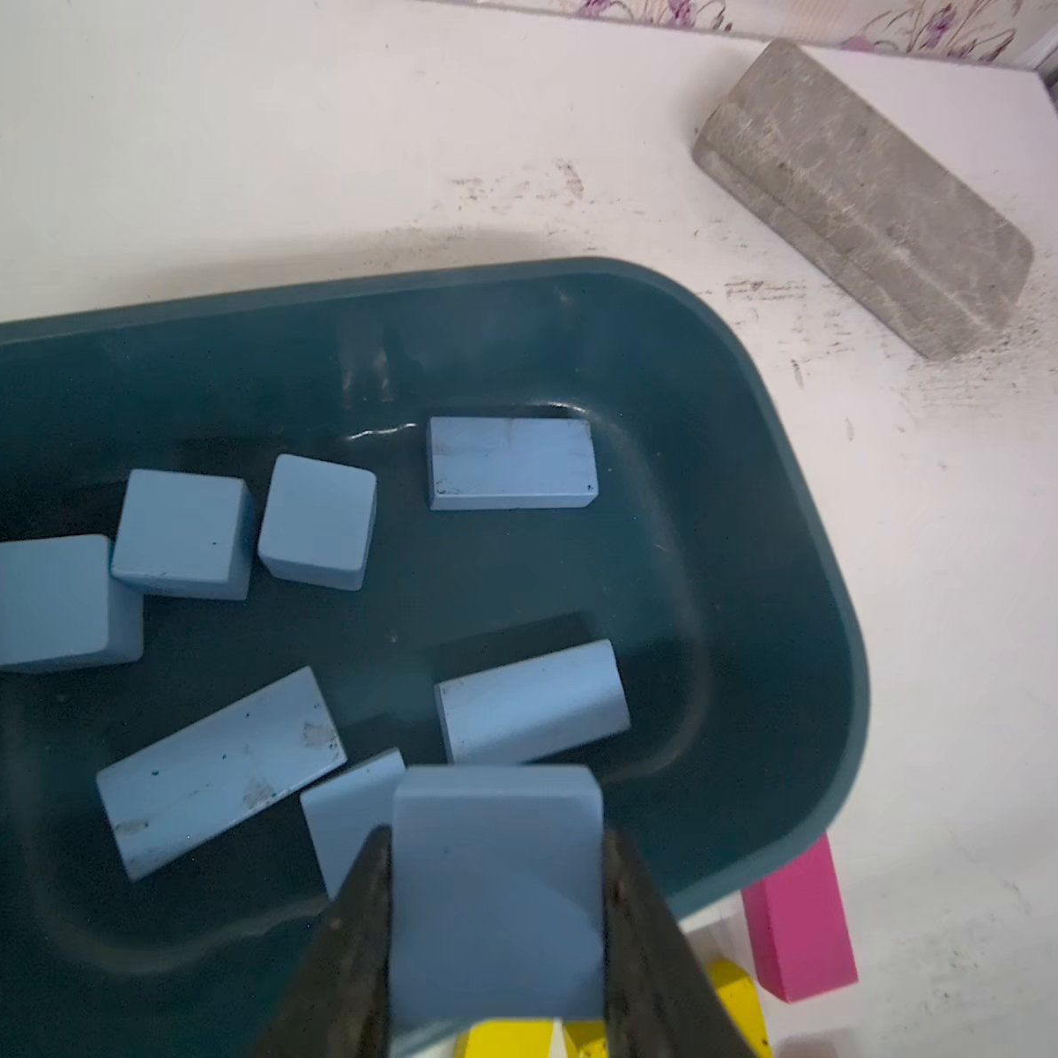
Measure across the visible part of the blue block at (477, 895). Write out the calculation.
Real size ≈ 2.8 cm
Edge pixels: (392, 896), (602, 894)
Size in the image = √((602 - 392)² + (896 - 894)²) = 210 px
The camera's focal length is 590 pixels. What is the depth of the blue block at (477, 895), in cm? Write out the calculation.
Distance = focal length · real size / size in the image = 590 · 2.8 / 210 = 7.9 cm
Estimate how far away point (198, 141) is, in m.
0.238
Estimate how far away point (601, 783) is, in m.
0.201
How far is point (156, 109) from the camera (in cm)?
23.7
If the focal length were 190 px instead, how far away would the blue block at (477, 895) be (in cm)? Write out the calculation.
Distance = focal length · real size / size in the image = 190 · 2.8 / 210 = 2.5 cm
